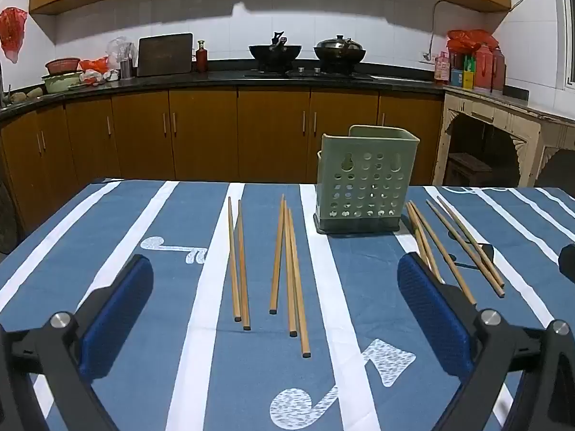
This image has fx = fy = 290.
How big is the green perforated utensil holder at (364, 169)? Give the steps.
Real size ~ 15.6 cm
Opposite edges: (362, 232), (370, 125)
Size in pixels = sqrt((370 - 362)**2 + (232 - 125)**2) = 107 px
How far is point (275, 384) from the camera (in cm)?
19.4
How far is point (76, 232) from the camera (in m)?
0.369
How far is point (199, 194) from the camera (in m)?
0.513
